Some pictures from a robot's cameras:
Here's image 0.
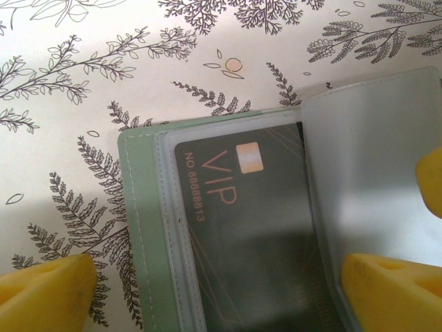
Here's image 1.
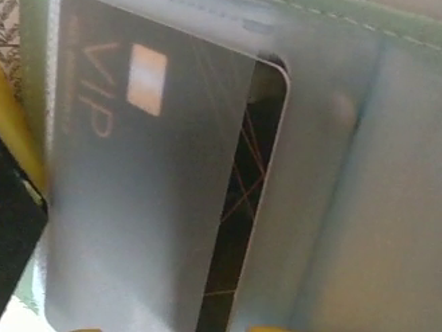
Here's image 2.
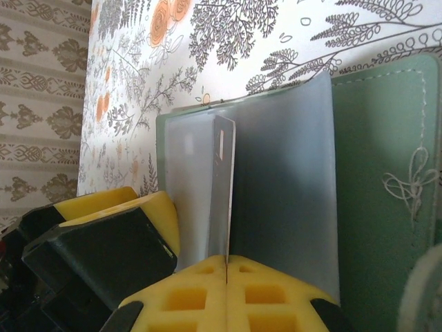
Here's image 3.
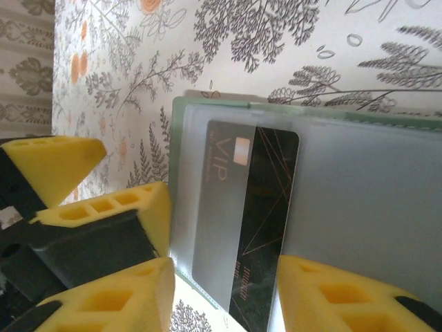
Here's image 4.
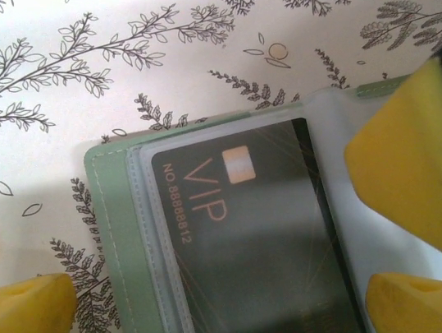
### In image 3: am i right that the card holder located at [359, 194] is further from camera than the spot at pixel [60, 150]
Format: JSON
{"estimate": false}

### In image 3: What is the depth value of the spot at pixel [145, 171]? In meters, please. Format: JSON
{"estimate_m": 0.205}

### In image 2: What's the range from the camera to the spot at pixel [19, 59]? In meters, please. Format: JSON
{"estimate_m": 0.509}

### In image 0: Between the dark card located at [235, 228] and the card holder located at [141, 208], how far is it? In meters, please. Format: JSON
{"estimate_m": 0.034}

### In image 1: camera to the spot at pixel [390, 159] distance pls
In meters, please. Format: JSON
{"estimate_m": 0.075}

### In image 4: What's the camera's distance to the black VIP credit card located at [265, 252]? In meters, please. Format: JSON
{"estimate_m": 0.098}

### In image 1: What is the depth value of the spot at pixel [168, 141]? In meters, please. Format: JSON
{"estimate_m": 0.094}

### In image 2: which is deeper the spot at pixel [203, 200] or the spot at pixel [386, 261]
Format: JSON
{"estimate": "spot at pixel [203, 200]"}

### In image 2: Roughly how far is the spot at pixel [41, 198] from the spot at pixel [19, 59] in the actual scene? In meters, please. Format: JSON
{"estimate_m": 0.272}

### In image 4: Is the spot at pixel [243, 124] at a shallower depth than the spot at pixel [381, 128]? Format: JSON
{"estimate": false}

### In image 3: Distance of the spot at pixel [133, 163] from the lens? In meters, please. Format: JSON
{"estimate_m": 0.221}

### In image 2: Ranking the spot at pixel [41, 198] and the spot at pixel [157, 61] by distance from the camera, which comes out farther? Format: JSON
{"estimate": "spot at pixel [41, 198]"}

